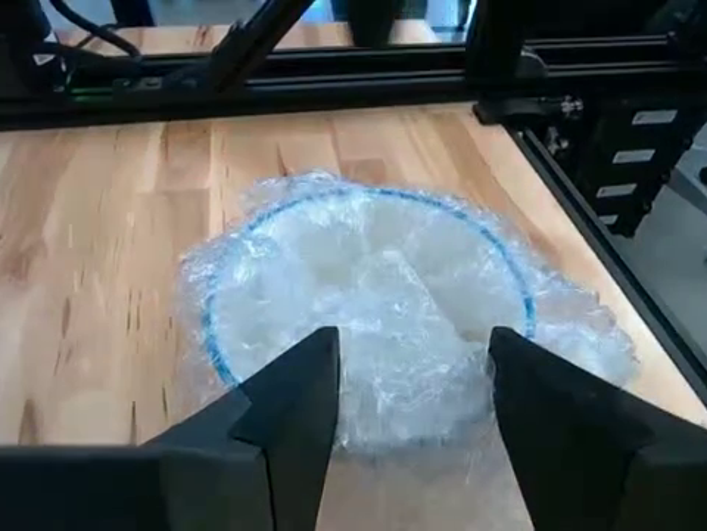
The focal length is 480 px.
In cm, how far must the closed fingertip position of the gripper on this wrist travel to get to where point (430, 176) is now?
20.7

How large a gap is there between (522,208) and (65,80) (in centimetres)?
31.6

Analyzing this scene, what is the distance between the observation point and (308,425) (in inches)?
3.04

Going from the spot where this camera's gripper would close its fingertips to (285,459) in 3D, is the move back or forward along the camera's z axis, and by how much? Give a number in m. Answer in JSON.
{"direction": "back", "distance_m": 0.044}

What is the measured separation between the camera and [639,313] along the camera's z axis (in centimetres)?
23.0

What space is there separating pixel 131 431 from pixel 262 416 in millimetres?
144

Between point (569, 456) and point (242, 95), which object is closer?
point (569, 456)

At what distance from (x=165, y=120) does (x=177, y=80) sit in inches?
1.10

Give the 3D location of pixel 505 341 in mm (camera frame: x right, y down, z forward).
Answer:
(31, 16, 97)

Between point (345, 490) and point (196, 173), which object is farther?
point (196, 173)

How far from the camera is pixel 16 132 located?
0.312m

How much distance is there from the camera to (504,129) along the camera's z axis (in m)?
0.345

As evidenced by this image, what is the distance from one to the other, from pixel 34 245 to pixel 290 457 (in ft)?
0.785

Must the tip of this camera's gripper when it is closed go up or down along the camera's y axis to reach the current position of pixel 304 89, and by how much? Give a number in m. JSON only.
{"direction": "up", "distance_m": 0.146}

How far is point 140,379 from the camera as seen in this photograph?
0.648 feet

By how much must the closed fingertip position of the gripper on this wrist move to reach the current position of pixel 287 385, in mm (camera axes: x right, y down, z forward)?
(-25, -1, -33)

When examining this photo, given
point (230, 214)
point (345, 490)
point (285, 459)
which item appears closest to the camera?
point (285, 459)

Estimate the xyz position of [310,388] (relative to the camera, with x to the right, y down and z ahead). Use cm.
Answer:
(-0.7, 2.0, 7.7)

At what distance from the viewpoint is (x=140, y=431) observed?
183 mm

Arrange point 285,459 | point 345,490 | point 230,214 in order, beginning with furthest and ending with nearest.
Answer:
point 230,214, point 345,490, point 285,459

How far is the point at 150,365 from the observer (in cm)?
20.2

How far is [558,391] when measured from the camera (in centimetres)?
7.3

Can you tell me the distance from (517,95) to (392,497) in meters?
0.325

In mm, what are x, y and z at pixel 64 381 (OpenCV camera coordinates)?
(-117, 47, 196)

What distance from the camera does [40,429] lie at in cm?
18.3

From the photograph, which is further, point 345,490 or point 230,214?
point 230,214

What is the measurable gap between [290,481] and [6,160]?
12.39 inches
